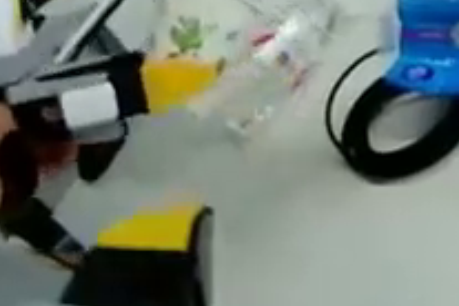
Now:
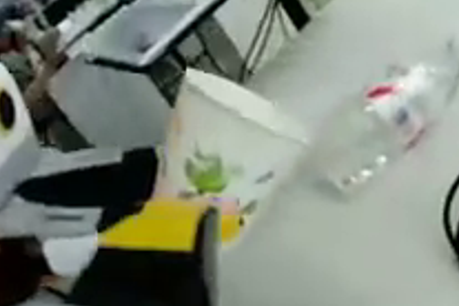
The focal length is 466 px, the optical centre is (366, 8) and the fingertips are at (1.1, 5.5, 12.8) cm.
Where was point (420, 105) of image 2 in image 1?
[299, 48]
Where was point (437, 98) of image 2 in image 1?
[314, 40]
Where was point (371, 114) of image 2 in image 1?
[257, 61]
